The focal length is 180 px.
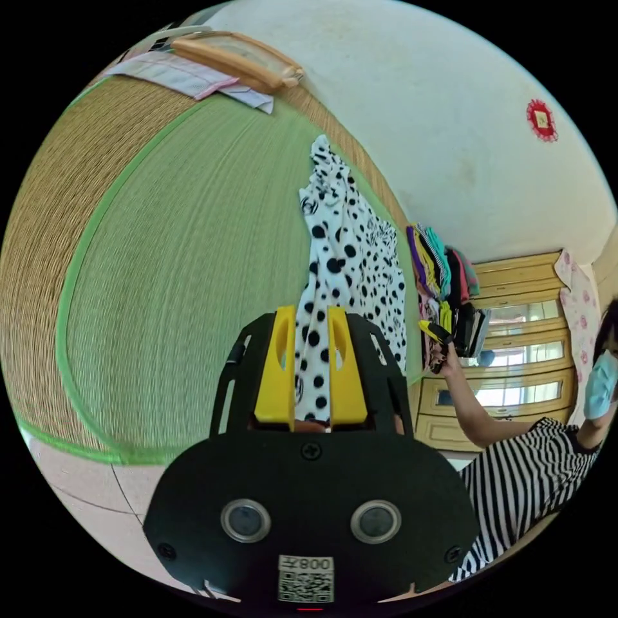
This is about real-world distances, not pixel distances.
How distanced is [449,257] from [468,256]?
40.2 centimetres

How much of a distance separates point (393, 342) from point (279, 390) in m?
0.55

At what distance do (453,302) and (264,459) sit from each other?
5.514 ft

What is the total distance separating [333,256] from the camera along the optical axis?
0.34 m

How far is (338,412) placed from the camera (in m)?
0.06

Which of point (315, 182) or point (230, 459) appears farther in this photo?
point (315, 182)

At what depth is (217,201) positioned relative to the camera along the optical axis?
189 mm

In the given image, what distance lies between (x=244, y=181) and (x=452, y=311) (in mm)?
1577

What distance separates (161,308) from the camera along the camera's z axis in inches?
5.75

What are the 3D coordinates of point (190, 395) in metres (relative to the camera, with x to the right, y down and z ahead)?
(-0.127, 0.086, 0.156)

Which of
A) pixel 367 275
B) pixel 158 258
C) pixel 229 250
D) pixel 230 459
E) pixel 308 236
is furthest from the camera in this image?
pixel 367 275

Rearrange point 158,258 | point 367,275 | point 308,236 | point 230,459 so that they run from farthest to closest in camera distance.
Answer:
point 367,275 > point 308,236 > point 158,258 > point 230,459

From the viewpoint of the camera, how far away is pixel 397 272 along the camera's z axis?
2.106ft

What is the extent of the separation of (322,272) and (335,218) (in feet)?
0.49

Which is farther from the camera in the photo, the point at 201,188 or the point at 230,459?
the point at 201,188

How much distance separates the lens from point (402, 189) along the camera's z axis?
0.83 m

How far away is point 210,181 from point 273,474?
28.8cm

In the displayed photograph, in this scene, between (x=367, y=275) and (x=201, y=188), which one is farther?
(x=367, y=275)

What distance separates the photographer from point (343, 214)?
15.69 inches

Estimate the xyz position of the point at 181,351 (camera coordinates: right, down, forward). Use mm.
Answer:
(-133, 38, 158)

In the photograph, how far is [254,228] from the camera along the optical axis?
0.24 m

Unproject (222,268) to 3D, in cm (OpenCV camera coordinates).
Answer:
(-10.7, -5.6, 20.1)

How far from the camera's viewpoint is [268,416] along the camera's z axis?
0.06m
